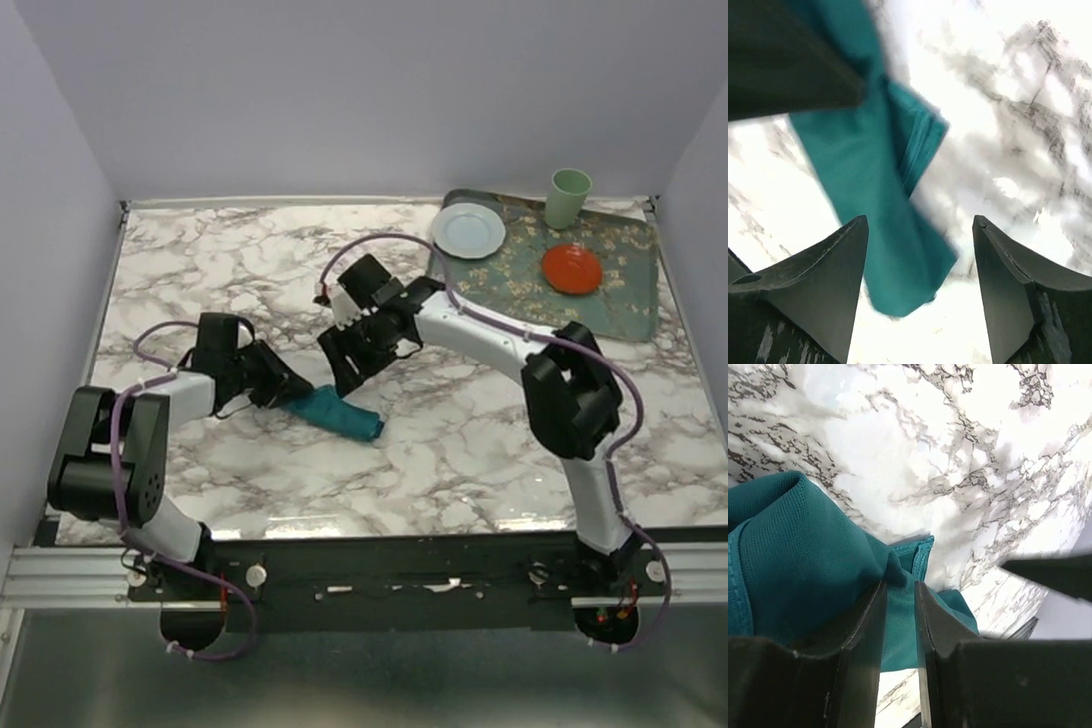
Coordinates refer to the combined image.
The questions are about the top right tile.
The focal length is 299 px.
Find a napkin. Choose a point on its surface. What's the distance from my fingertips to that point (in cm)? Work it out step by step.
Where the fingertips would meet: at (919, 223), depth: about 14.9 cm
Napkin: at (877, 182), depth: about 17.3 cm
Ahead = object depth - fingertip depth = 17.3 - 14.9 = 2.4 cm
Right of the fingertips: about -2.6 cm
Down from the fingertips: about -2.0 cm
Straight-line distance = sqrt(ahead^2 + right^2 + down^2) = sqrt(2.4^2 + (-2.6)^2 + (-2.0)^2) = 4.1 cm
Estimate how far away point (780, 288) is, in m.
0.066
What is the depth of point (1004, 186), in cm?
17.8
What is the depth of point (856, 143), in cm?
16.6
